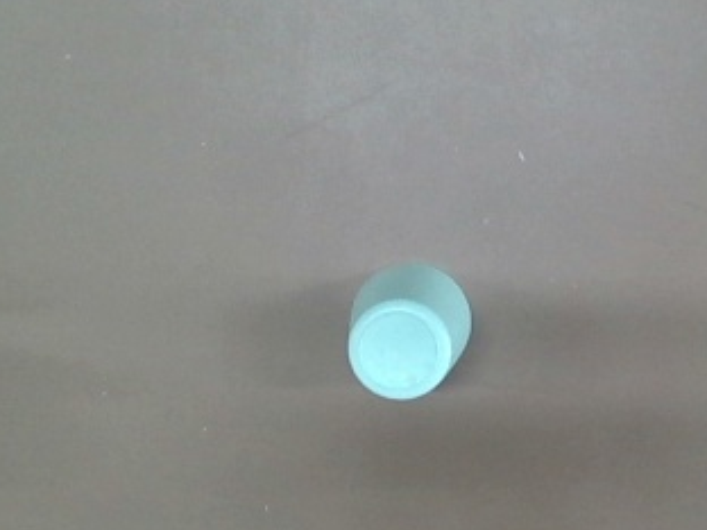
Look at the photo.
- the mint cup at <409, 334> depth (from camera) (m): 0.474
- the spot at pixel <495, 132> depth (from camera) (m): 0.536
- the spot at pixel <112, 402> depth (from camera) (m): 0.596
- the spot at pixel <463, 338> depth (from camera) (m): 0.523
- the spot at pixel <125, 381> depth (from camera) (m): 0.593
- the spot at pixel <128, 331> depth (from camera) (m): 0.588
